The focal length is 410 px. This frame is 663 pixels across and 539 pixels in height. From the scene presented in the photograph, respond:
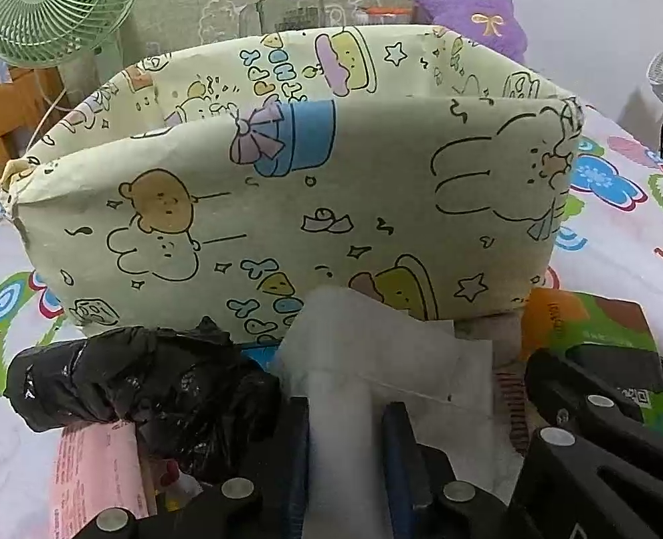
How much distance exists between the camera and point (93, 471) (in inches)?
4.15

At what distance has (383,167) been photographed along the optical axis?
0.113 m

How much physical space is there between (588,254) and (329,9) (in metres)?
0.513

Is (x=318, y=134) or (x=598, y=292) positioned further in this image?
(x=598, y=292)

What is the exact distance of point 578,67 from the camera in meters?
0.582

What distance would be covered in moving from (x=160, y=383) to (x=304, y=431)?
0.051m

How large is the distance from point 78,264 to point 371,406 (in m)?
0.105

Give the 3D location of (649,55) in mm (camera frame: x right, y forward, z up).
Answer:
(618, 547, 444)

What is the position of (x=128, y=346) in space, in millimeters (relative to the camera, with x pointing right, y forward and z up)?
(-64, 117, -23)

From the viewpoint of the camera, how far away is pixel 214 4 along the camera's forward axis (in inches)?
19.38

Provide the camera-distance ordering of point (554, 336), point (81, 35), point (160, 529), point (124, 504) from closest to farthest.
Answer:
point (160, 529) → point (124, 504) → point (554, 336) → point (81, 35)

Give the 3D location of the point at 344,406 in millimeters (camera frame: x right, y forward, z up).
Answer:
(3, 105, -36)

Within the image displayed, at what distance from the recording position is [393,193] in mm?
119

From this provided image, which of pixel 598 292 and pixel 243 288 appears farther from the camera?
pixel 598 292

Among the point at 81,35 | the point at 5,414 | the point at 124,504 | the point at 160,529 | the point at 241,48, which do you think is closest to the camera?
the point at 160,529

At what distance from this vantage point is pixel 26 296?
8.36 inches

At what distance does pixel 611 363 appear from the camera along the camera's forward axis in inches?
4.22

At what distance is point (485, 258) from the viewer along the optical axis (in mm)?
140

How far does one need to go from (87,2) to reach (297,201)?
38.4 cm

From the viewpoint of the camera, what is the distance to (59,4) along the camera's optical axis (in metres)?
0.276

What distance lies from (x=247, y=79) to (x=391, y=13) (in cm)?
32.5

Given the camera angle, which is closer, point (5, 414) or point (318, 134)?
point (318, 134)

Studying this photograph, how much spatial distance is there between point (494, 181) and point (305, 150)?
58 millimetres
